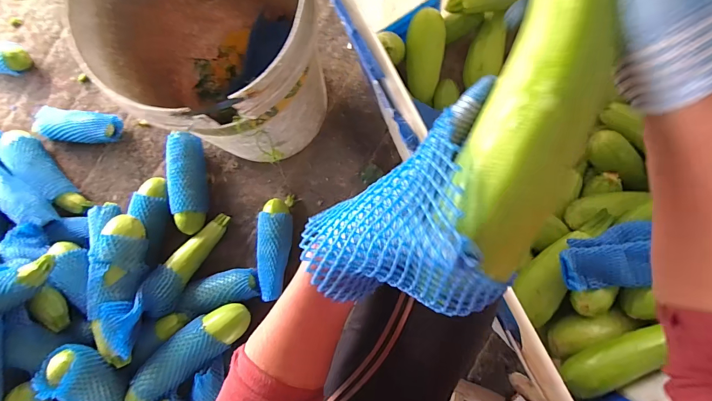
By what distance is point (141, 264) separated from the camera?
2.169 feet

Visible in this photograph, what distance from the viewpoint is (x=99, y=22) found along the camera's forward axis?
490 millimetres

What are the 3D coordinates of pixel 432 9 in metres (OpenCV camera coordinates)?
(0.139, -0.345, 0.649)

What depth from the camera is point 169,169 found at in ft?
2.360

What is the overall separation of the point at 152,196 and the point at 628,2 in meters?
0.772

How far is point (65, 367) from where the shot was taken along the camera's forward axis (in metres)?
0.567

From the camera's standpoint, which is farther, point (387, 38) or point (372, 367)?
point (387, 38)

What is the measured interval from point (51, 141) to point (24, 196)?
14.7 centimetres

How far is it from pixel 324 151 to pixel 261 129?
0.252m

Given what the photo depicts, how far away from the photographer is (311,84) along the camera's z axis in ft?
1.879

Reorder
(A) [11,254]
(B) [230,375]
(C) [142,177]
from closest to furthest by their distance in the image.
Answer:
(B) [230,375] → (A) [11,254] → (C) [142,177]

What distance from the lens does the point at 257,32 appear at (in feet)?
2.171

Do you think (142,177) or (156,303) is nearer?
(156,303)

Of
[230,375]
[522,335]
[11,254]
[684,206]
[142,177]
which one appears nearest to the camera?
[684,206]

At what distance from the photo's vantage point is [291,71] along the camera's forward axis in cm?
45.6

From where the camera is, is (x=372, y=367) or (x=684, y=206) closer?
(x=684, y=206)

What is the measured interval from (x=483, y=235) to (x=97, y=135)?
0.833 metres

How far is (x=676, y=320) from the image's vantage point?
255 mm

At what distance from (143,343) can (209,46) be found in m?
0.583

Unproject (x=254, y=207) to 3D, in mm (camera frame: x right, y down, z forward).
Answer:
(-220, 16, 779)

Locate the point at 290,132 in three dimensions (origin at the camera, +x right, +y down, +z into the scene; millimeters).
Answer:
(-117, -122, 646)

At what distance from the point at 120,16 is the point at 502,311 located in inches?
26.05

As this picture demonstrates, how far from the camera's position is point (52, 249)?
0.675m
